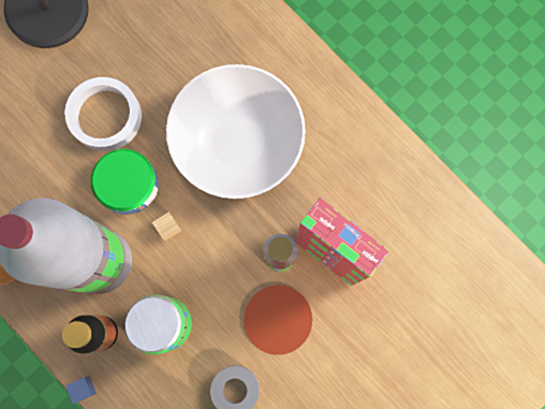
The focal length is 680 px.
Measured from the camera, the bowl near (235, 131) is 37.4 in away.
Seen from the camera, the cube near (80, 389) lies at a depth of 34.3 in.
The coaster near (278, 320) sits 35.6 in from the camera.
From the cube near (80, 389) to the spot at (80, 10) it is 20.3 in.
The image puts the spot at (134, 407) at a depth of 35.1 in.
Measured point to point, the coaster near (278, 320) and the bowl near (235, 131) are 10.5 in apart.
Measured from the camera, the spot at (8, 281) is 34.7 in away.
